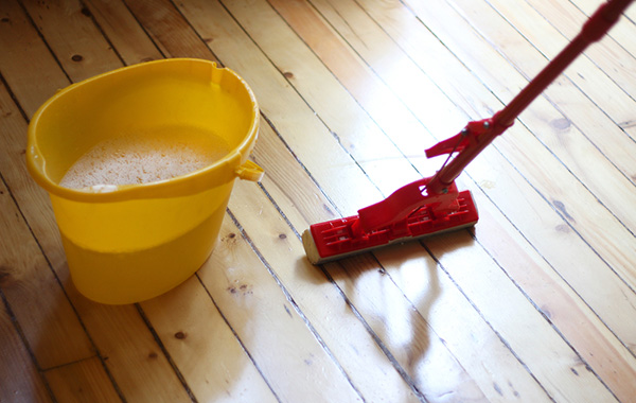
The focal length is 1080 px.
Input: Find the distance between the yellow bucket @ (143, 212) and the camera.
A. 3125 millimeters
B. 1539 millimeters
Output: B. 1539 millimeters
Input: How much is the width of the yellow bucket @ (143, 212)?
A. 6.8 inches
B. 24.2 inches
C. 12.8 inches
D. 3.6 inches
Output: C. 12.8 inches
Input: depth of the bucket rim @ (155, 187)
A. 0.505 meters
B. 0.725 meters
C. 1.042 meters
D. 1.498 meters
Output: D. 1.498 meters
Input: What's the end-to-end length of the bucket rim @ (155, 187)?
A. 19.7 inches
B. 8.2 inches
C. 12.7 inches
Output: C. 12.7 inches
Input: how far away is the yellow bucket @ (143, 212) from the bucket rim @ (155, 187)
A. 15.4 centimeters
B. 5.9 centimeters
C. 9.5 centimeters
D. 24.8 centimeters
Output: B. 5.9 centimeters
